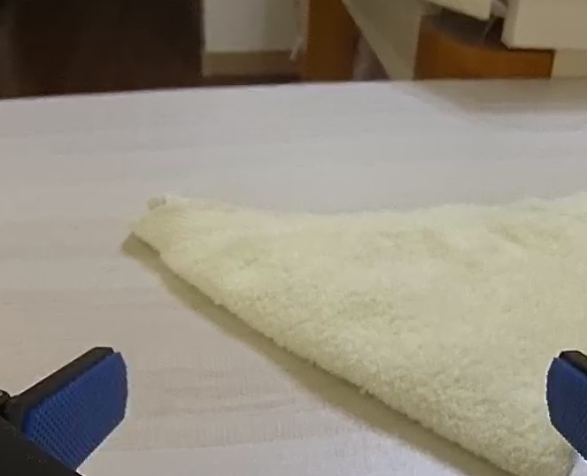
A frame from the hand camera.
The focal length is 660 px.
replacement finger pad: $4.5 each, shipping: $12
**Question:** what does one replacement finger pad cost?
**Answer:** $4.5

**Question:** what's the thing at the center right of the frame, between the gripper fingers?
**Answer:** It's a pale yellow, fluffy towel.

**Question:** Depth reading at the spot at pixel column 563, row 165 in centimetres? Leave out the unit.
**Answer:** 35.2

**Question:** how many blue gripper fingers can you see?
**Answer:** Two

**Question:** Could you estimate how far the spot at pixel column 381, row 437 is from the camera in centimetres? Leave out the unit.
**Answer:** 20.8

**Question:** distance camera the spot at pixel column 420, row 127
In centimetres, please. Leave out the unit.
**Answer:** 38.6

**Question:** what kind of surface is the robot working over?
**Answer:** A pale, whitish tabletop

**Question:** Find the distance between the cream towel at column 422, row 293 and the camera. In centimetres, please. Leave out the unit.
**Answer:** 23.9

